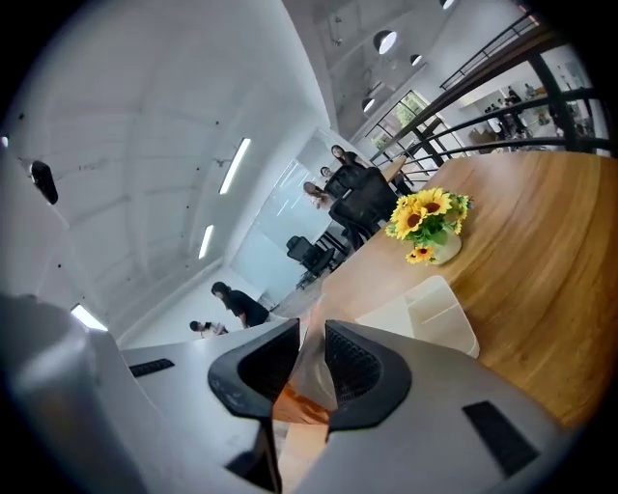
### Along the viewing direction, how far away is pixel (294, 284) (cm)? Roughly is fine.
About 442 centimetres from the camera.

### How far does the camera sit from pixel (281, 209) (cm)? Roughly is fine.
It's 365 centimetres away.

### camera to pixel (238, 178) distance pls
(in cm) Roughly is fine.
Looks like 342 centimetres.

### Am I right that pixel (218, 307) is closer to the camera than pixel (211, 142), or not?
Nope

